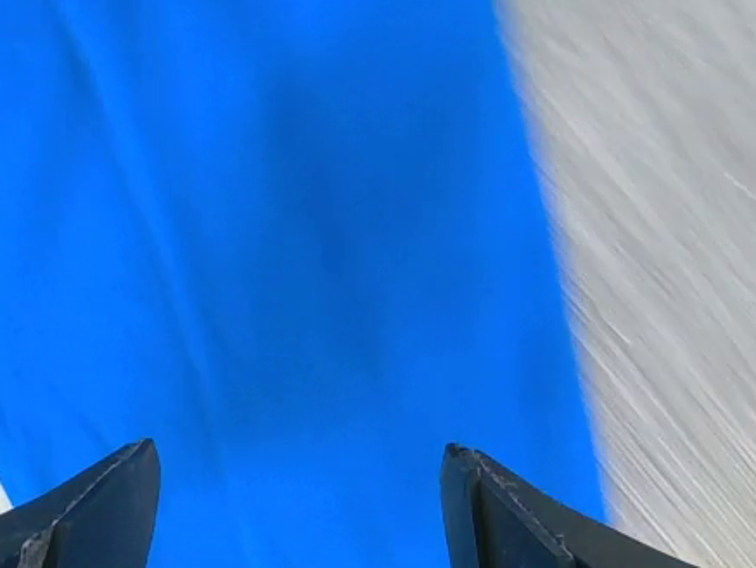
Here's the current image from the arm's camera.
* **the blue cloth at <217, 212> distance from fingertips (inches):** 3.9
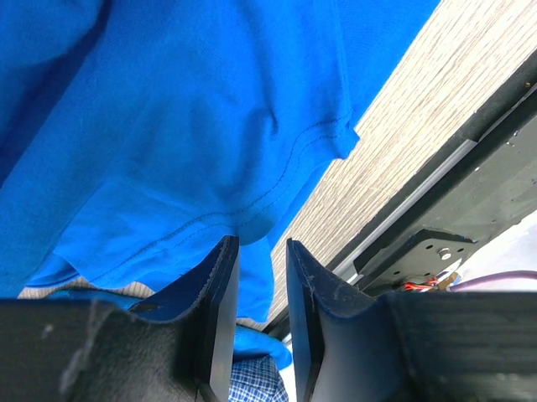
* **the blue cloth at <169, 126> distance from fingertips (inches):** 2.5
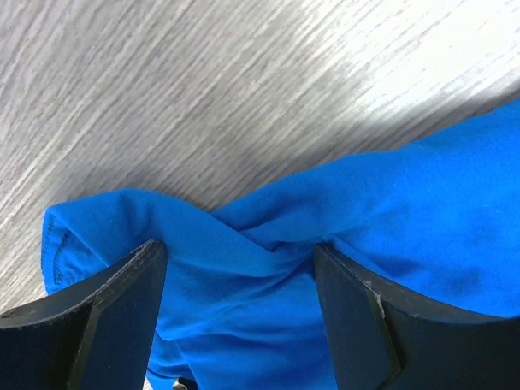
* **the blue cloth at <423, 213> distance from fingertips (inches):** 3.0
